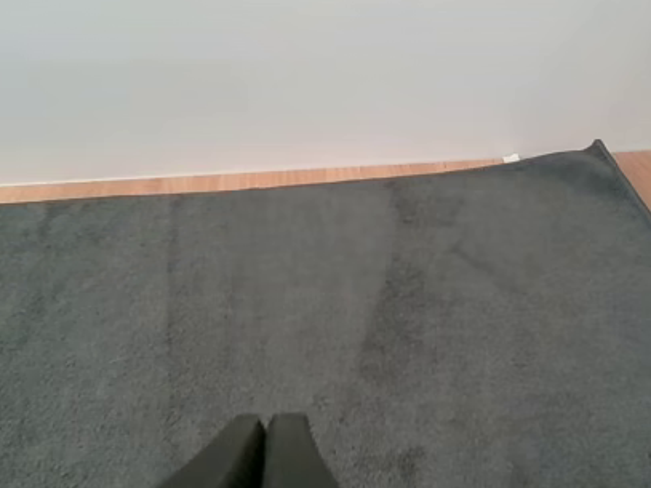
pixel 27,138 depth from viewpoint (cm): 46
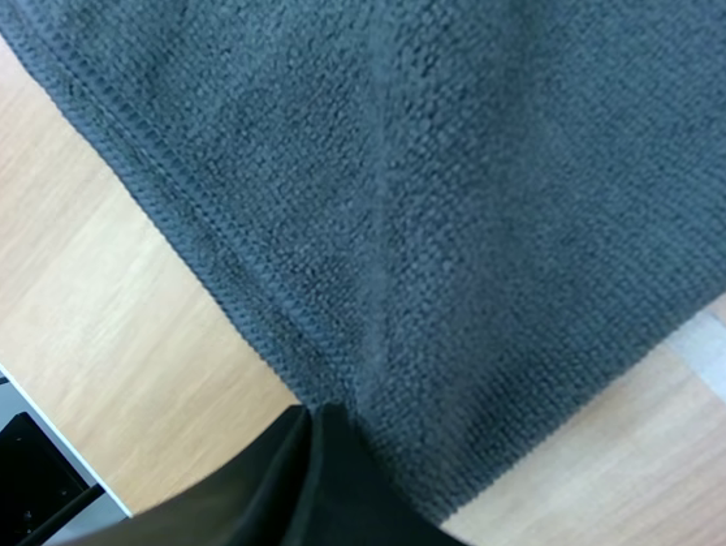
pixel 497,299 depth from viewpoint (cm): 10
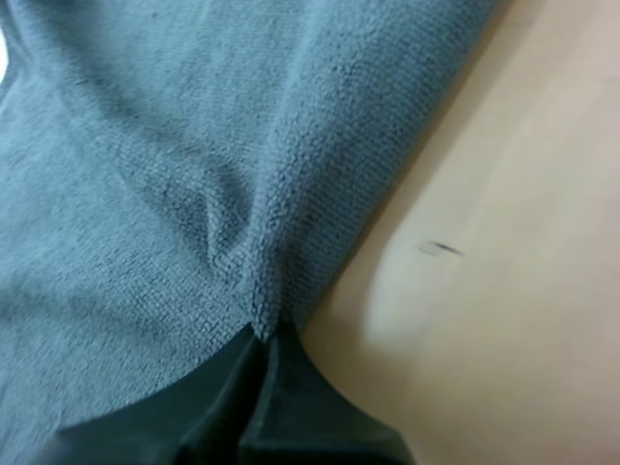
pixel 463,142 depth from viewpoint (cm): 11
